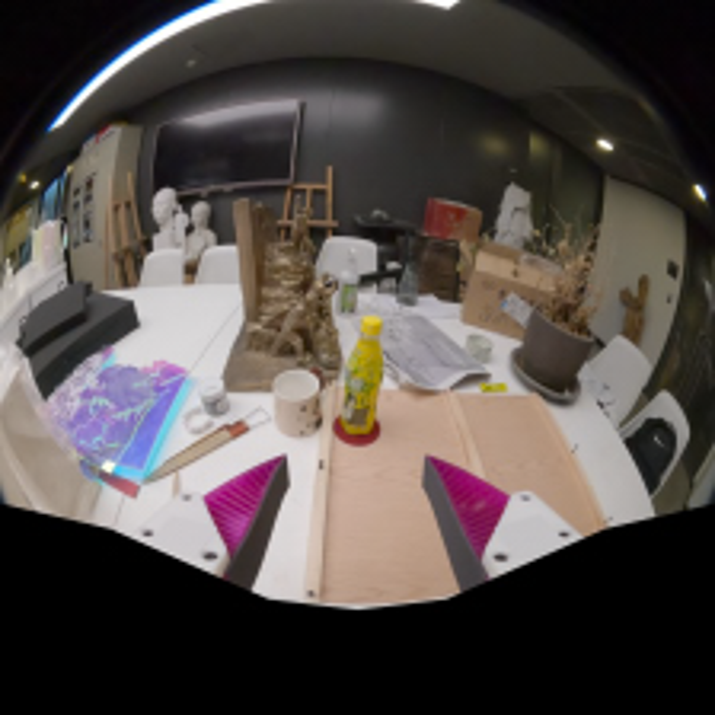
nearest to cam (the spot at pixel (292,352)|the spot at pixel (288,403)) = spot at pixel (288,403)
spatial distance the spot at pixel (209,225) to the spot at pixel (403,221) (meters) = 1.76
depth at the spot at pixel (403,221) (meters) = 2.15
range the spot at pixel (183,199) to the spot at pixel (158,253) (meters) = 1.00
